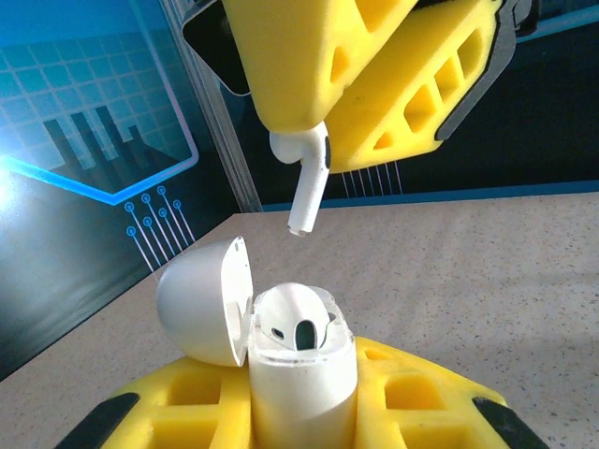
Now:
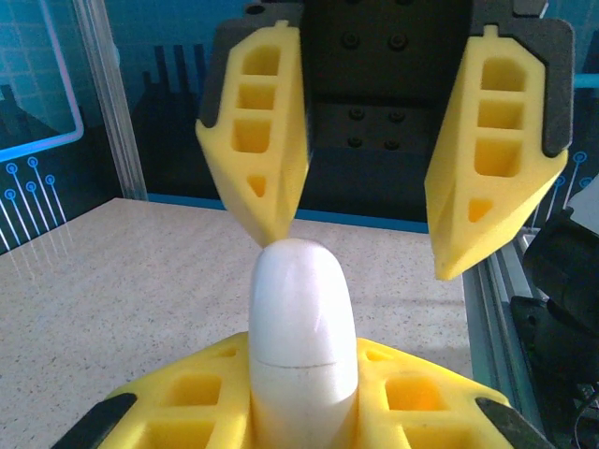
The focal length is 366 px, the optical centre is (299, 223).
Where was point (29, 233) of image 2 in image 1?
[166, 254]
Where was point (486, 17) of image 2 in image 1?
moved
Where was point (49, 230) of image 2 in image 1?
[182, 250]
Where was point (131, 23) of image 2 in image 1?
hidden
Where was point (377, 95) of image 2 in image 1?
moved
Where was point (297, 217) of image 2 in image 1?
[418, 201]
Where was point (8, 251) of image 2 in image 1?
[152, 272]
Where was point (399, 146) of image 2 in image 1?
moved
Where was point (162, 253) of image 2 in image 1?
[281, 257]
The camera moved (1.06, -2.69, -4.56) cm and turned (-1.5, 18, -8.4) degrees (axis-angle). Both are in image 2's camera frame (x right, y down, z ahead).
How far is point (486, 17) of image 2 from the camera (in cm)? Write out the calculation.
In image 1: it moved, so can't triangulate
Estimated depth ~ 9.8 cm
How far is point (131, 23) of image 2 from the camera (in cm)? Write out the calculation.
In image 1: hidden, so can't triangulate
Estimated depth ~ 68.0 cm
